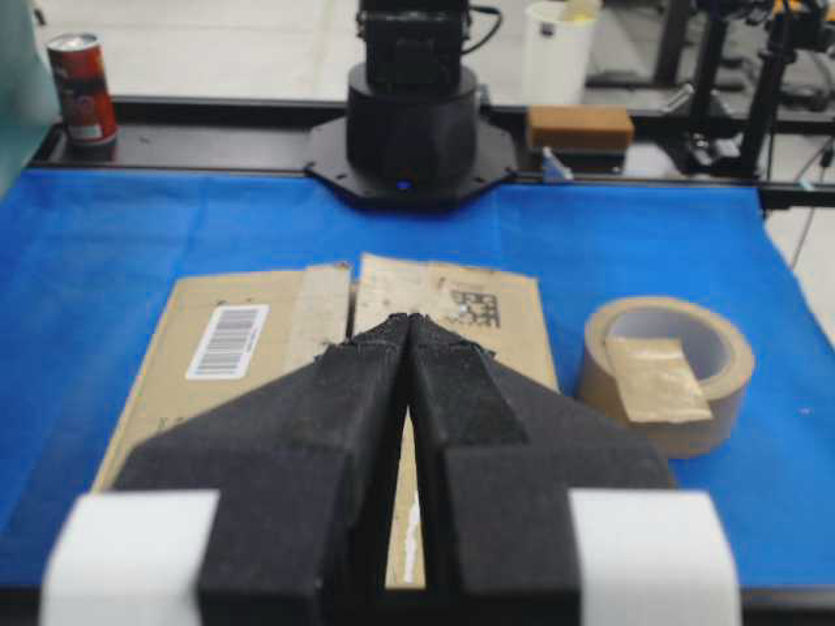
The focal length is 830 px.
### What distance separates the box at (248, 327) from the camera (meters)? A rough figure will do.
I'd say 0.42 m.

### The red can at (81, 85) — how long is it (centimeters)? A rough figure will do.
I'd guess 12 cm.

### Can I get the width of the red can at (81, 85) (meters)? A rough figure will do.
That'd be about 0.05 m.

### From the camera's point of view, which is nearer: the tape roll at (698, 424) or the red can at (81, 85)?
The tape roll sits closer.

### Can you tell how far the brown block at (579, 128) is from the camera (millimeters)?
It's roughly 906 mm from the lens.

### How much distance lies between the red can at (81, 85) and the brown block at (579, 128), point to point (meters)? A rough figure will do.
My estimate is 0.54 m.

